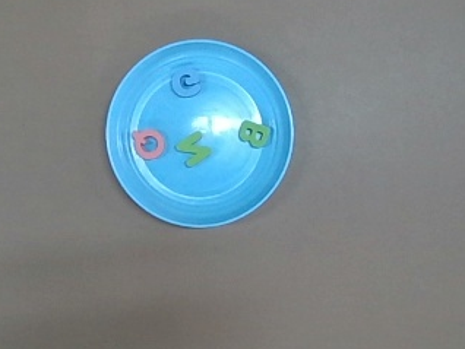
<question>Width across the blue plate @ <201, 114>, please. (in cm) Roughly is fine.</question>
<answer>approximately 20 cm</answer>
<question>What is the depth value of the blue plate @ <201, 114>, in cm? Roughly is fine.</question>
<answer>approximately 62 cm</answer>
